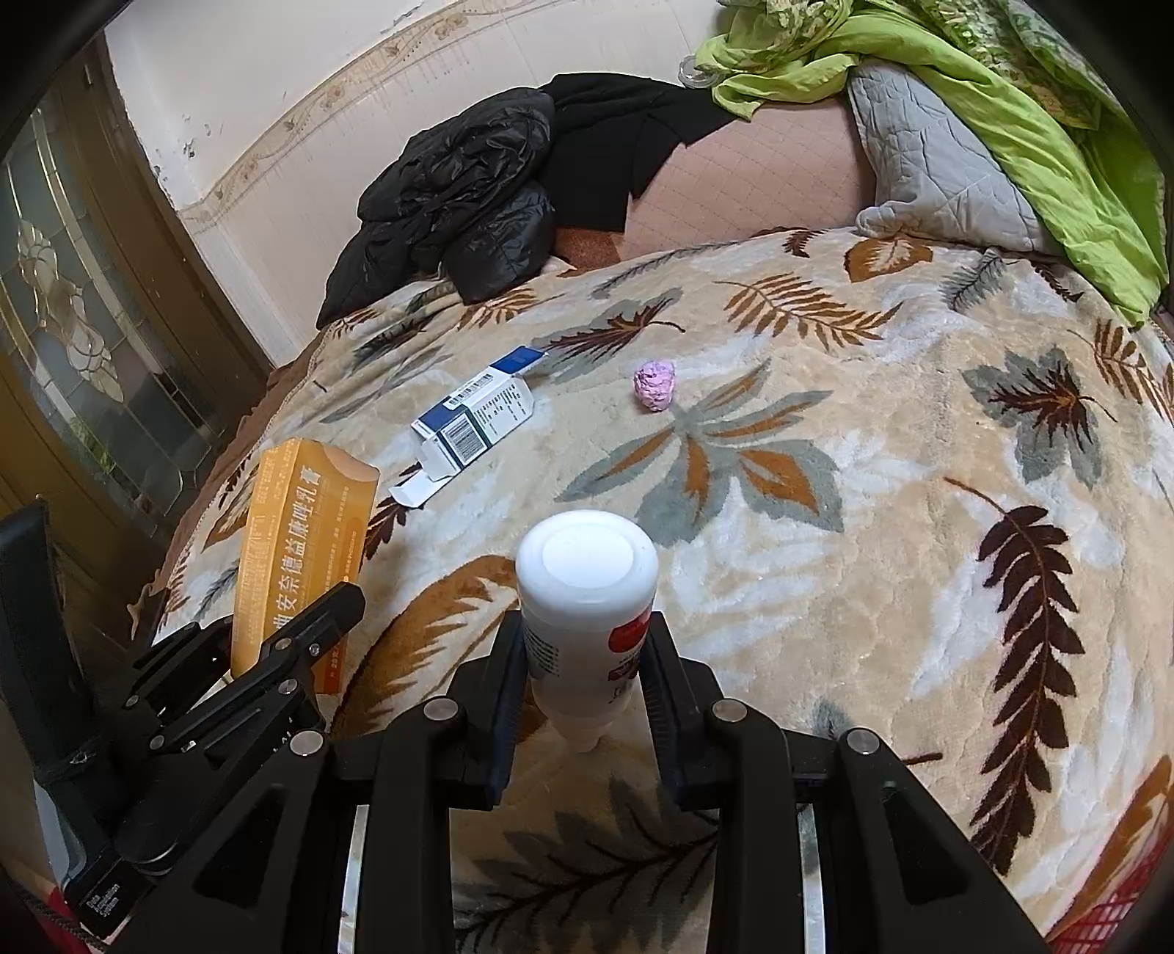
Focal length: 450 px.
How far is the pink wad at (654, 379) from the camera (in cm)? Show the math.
Physical size ≈ 3.3 cm
Opposite edges: (654, 361), (654, 412)
Size in the image = 412 - 361 = 51 px
Distance = focal length × physical size / size in the image = 450 × 3.3 / 51 = 29.1 cm
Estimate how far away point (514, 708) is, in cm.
9.0
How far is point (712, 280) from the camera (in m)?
0.397
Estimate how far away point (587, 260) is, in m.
0.578
